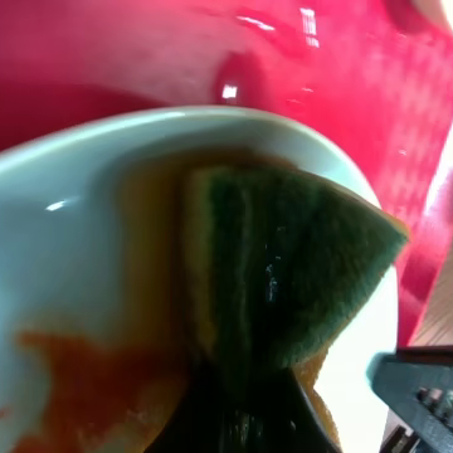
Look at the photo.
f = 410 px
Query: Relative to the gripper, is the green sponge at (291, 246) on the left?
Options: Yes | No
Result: No
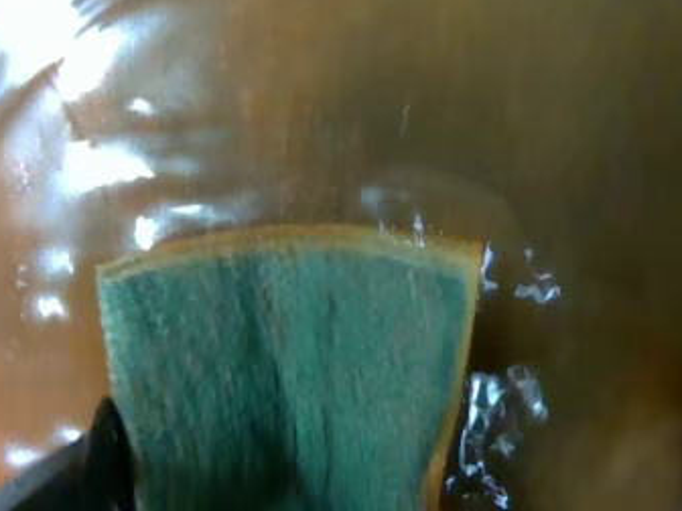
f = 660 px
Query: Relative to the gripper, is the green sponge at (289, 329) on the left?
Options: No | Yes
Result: Yes
